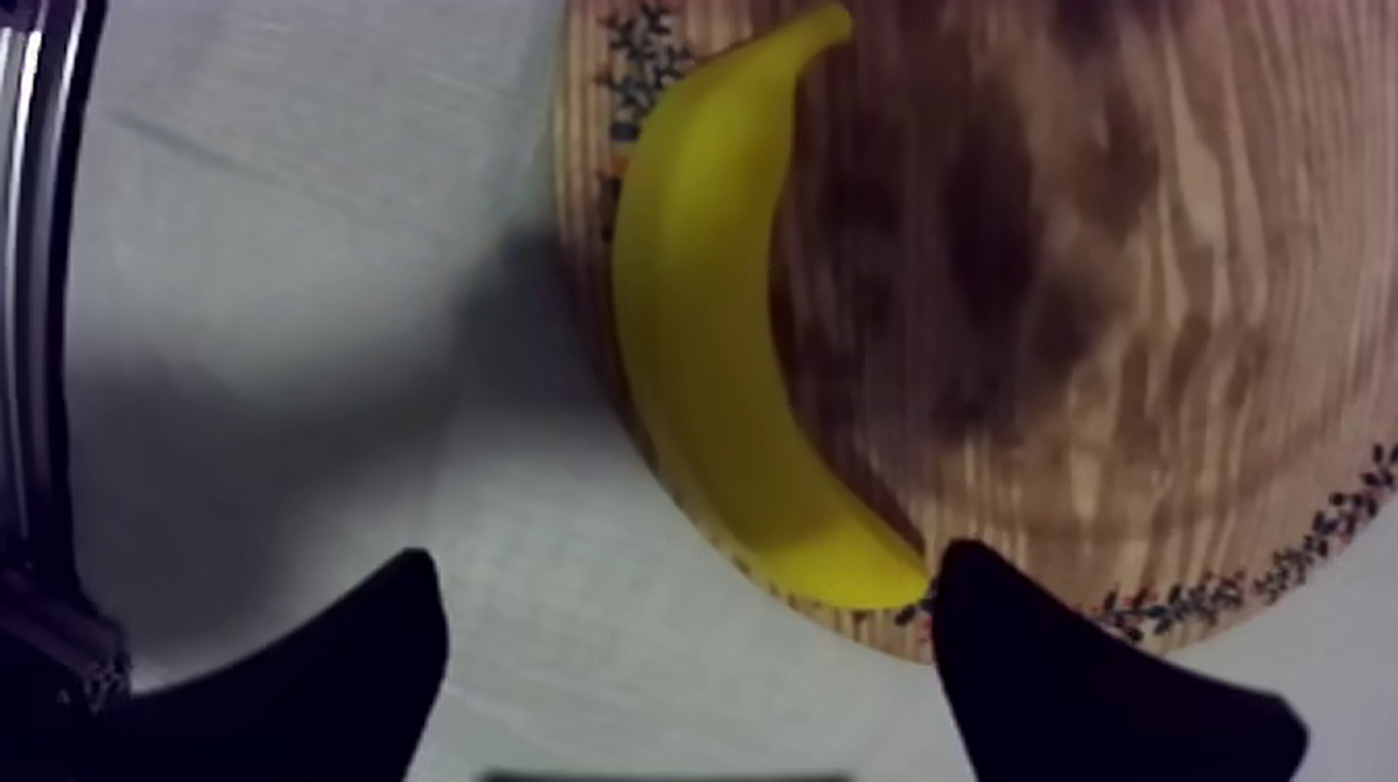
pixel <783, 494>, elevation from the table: 4.0 cm
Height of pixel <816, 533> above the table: 3.9 cm
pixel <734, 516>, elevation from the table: 4.0 cm
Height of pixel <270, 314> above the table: 0.0 cm
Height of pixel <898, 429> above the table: 0.0 cm
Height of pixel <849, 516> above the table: 3.5 cm
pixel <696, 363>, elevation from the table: 4.1 cm
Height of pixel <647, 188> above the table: 3.4 cm
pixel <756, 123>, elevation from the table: 3.1 cm
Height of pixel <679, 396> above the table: 4.1 cm
